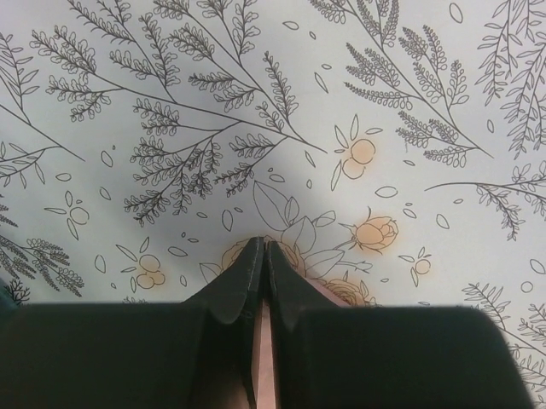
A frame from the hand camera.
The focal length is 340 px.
the spot at pixel [130, 39] camera range	0.13 meters.
closer to camera (the spot at pixel [123, 43] vs the spot at pixel [415, 223])	The spot at pixel [123, 43].
distance the spot at pixel [545, 236] to the spot at pixel [415, 223]	0.06 meters.
deeper object, the spot at pixel [525, 327] vs the spot at pixel [92, 221]	The spot at pixel [525, 327].
depth of the spot at pixel [100, 286]	0.16 meters.
camera-to-spot at pixel [545, 236] distance	0.15 meters.
distance from the spot at pixel [123, 43] to the spot at pixel [525, 327]	0.23 meters.
